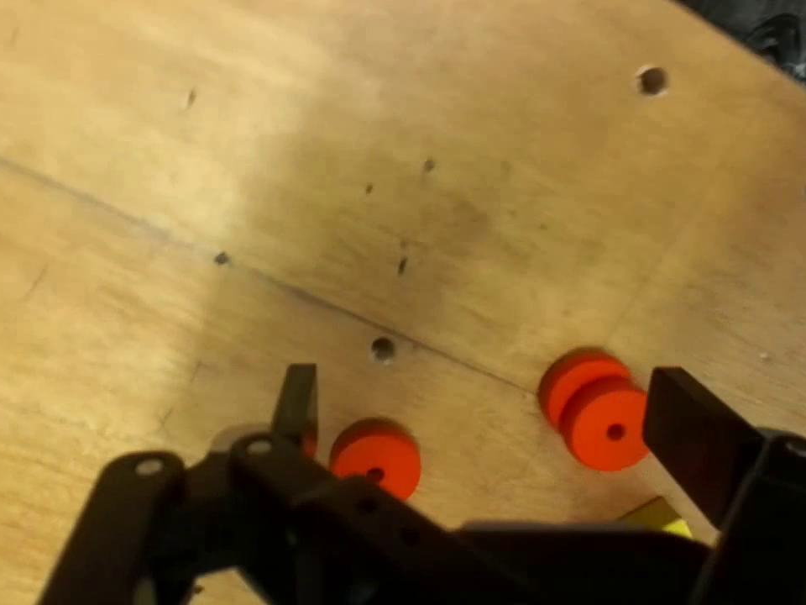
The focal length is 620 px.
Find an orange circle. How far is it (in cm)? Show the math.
Pixel: (375, 448)
Edge pixels: (337, 439), (421, 469)
Apparent size = sqrt((421 - 337)**2 + (469 - 439)**2) = 89 px
Actual size ~ 3.5 cm
Distance from the camera = focal length * actual size / apparent size = 620 * 3.5 / 89 = 24.4 cm
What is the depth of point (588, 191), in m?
0.220
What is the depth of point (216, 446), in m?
0.243
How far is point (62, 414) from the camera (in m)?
0.233
